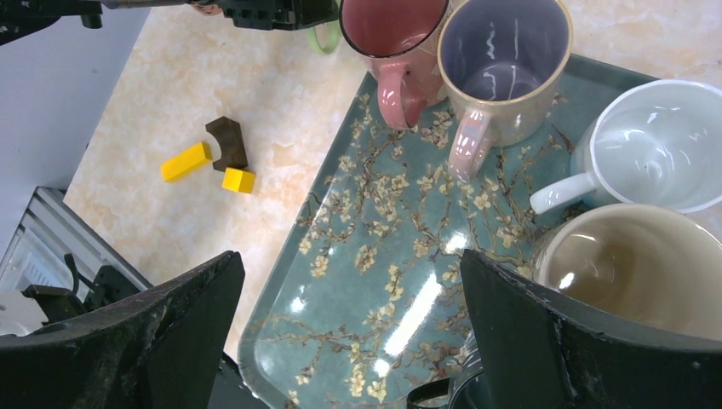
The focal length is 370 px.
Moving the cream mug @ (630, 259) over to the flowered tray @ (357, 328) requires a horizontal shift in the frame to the left.
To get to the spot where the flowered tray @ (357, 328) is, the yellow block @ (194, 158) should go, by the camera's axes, 21.0 cm to the right, 18.9 cm down and 8.7 cm back.
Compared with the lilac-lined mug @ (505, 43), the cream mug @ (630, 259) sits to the right in the photo.
